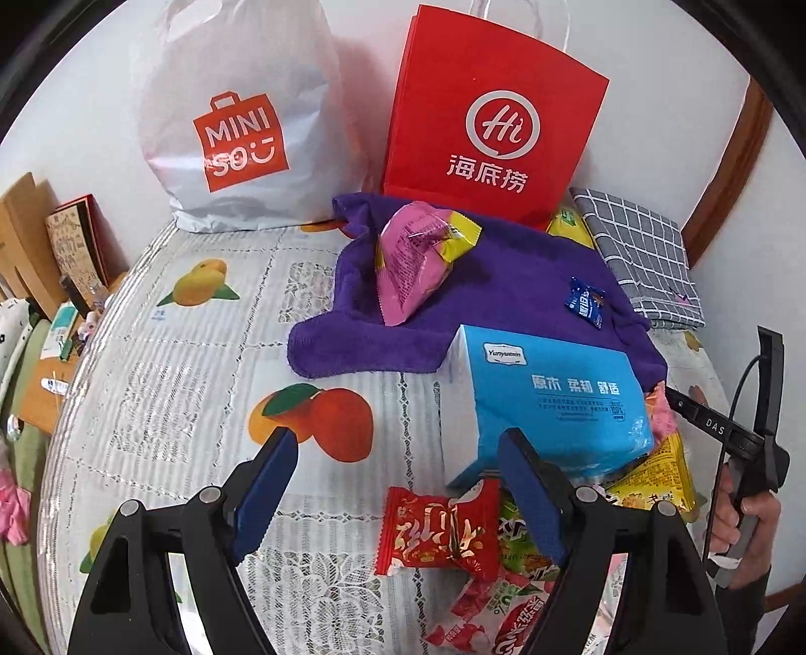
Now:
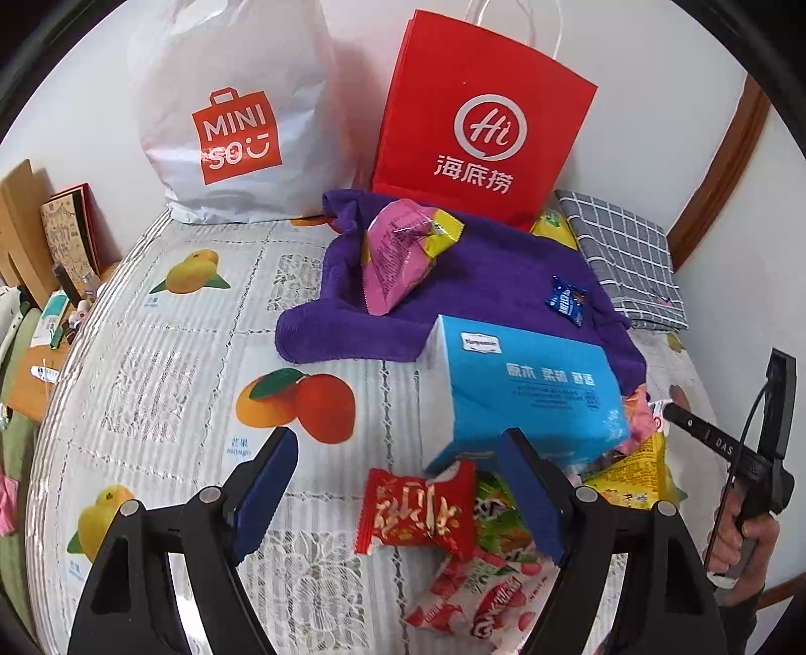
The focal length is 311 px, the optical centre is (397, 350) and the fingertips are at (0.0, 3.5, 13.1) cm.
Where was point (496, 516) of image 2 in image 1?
[521, 535]
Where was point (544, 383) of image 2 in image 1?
[570, 394]
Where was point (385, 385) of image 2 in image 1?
[404, 398]
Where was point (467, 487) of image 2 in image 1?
[491, 507]
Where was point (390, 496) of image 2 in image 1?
[411, 516]
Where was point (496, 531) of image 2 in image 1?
[520, 551]
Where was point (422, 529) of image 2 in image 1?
[445, 552]
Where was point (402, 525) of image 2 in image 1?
[424, 548]
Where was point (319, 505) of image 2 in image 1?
[337, 526]
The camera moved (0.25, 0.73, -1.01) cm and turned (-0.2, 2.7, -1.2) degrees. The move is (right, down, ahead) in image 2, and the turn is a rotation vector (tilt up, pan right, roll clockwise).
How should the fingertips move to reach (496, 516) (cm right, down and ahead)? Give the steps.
Match in image 1: (521, 535)
Lens distortion: too large to triangulate
Depth ≈ 14.3 cm
Right of the camera ≈ 5.3 cm
Down from the camera ≈ 8.9 cm
Offset = (right, down, depth) - fingertips = (5.3, 8.9, 14.3) - (0.0, 3.5, 13.1) = (5.3, 5.4, 1.2) cm
Is that point where the fingertips would close? no
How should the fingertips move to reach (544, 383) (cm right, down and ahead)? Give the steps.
Match in image 1: (570, 394)
Lens distortion: too large to triangulate
Depth ≈ 18.1 cm
Right of the camera ≈ 9.4 cm
Down from the camera ≈ 2.1 cm
Offset = (right, down, depth) - fingertips = (9.4, 2.1, 18.1) - (0.0, 3.5, 13.1) = (9.4, -1.4, 5.0) cm
Is that point where the fingertips would close? no
